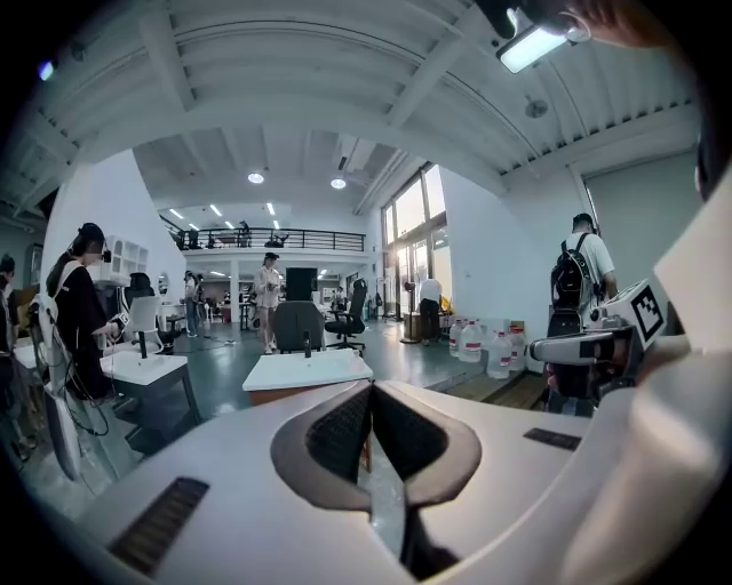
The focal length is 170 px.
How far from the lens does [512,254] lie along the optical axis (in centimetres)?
203.4

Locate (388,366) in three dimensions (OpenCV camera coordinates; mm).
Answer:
(238, 892, 2048)

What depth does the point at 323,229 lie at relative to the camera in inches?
256.95

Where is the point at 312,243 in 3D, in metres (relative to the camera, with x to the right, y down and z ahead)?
(-2.210, -2.000, 6.461)

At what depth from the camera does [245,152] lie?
12.807 feet

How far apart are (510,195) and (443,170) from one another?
1765mm

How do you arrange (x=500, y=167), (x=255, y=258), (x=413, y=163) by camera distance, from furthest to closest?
(x=255, y=258) > (x=413, y=163) > (x=500, y=167)

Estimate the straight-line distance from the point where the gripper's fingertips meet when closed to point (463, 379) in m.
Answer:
2.054

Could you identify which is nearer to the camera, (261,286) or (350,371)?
(350,371)

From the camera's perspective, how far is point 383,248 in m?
6.237

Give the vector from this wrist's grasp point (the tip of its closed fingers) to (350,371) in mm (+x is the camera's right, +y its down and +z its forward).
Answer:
(-101, 335, 711)

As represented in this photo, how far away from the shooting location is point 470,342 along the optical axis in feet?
6.361

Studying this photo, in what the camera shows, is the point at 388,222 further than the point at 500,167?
Yes

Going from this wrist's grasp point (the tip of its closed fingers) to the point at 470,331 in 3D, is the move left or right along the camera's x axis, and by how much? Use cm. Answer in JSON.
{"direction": "right", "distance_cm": 127.3}

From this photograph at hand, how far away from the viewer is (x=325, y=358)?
3.436 ft

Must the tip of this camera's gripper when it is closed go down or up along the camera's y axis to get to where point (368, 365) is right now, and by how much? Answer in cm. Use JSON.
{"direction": "down", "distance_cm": 83.9}

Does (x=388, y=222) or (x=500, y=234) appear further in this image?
(x=388, y=222)

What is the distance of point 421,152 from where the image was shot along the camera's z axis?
4.898ft

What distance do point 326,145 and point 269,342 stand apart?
5.545 meters

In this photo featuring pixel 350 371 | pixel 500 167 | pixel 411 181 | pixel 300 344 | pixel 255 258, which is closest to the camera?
pixel 350 371

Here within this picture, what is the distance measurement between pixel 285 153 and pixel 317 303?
221.51 inches

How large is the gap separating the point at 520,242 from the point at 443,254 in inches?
77.71

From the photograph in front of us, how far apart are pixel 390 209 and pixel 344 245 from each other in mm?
2257

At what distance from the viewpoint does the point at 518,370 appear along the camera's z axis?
63.90 inches

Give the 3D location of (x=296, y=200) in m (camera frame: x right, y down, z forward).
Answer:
(-2.879, -3.765, 6.094)

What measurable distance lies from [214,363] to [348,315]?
2.063 metres

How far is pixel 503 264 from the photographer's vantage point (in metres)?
2.189
